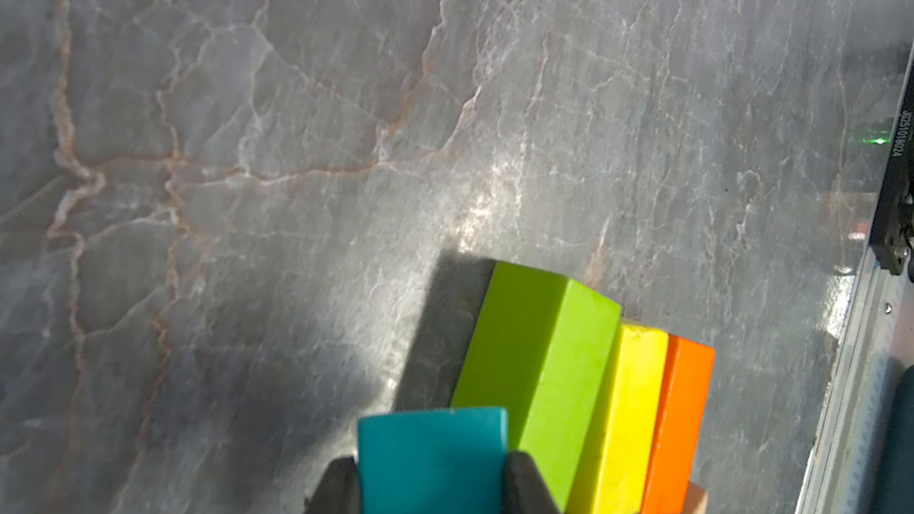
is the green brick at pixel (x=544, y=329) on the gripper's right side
Yes
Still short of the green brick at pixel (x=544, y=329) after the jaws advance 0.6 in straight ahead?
Yes
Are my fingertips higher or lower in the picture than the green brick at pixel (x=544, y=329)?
Lower
